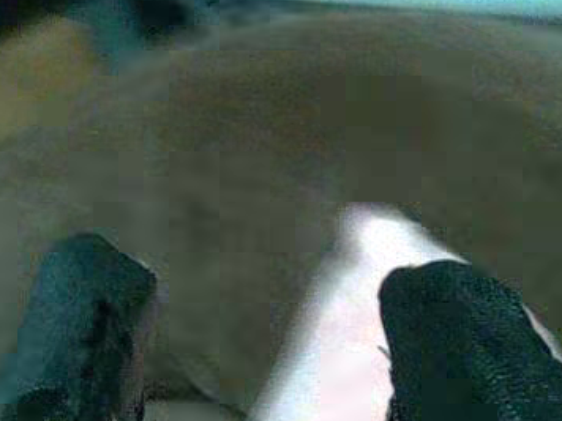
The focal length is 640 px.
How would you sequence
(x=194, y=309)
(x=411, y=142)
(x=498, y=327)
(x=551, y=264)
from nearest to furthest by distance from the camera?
(x=498, y=327) → (x=551, y=264) → (x=411, y=142) → (x=194, y=309)

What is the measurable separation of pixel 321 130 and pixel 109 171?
0.22 meters

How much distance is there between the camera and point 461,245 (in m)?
0.40

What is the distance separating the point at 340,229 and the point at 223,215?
116 millimetres

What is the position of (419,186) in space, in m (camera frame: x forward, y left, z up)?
(0.428, -0.089, 0.015)

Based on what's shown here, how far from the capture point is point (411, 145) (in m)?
0.44

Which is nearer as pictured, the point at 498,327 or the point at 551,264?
the point at 498,327

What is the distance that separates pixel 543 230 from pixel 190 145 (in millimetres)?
301

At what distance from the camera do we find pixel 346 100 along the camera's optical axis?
47.5cm

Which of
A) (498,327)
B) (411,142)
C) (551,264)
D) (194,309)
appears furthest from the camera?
(194,309)

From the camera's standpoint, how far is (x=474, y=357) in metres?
0.07

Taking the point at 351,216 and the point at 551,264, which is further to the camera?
the point at 351,216

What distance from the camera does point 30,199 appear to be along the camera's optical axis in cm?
60.8

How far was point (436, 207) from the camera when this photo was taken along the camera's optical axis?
0.42 meters

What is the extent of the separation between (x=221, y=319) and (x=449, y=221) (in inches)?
9.45

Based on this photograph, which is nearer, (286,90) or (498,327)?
(498,327)

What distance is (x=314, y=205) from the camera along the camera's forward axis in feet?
1.59

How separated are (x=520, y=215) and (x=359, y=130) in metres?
0.13

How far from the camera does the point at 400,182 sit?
1.438 ft

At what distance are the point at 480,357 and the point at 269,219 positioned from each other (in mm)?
441

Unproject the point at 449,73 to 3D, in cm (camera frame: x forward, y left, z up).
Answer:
(43.6, -10.9, 9.0)

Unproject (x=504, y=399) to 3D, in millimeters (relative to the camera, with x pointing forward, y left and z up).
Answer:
(68, -23, -20)

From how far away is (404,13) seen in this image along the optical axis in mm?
490
